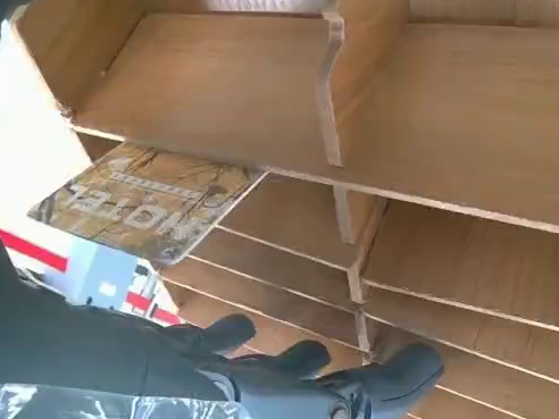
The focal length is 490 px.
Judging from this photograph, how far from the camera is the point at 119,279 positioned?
1497 millimetres

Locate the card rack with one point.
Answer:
(553,117)

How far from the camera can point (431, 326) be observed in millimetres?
130

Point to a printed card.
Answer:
[147, 202]

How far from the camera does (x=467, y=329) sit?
0.418ft

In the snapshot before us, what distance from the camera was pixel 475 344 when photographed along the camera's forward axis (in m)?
0.125
